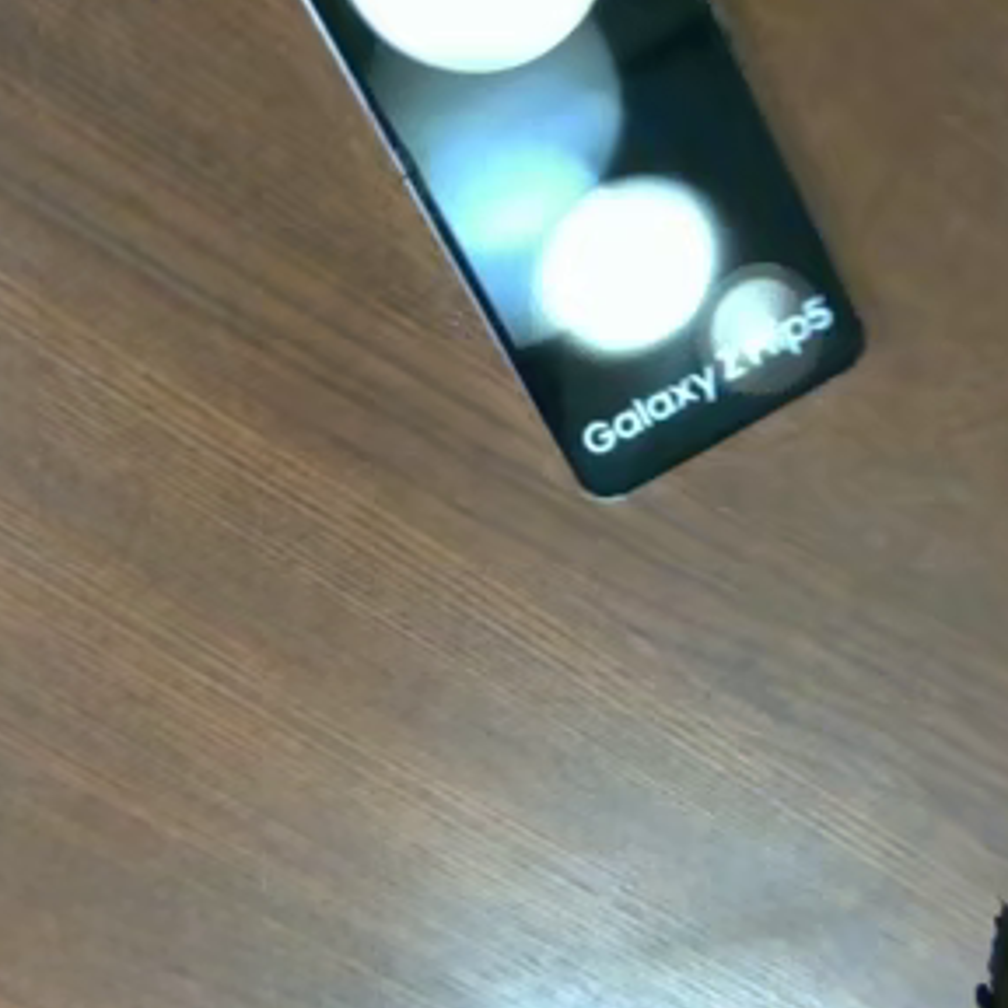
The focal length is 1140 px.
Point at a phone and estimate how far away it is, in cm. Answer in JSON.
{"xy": [512, 8], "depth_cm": 22.5}
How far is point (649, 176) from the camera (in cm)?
23.5
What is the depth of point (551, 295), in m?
0.24
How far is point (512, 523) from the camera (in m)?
0.26
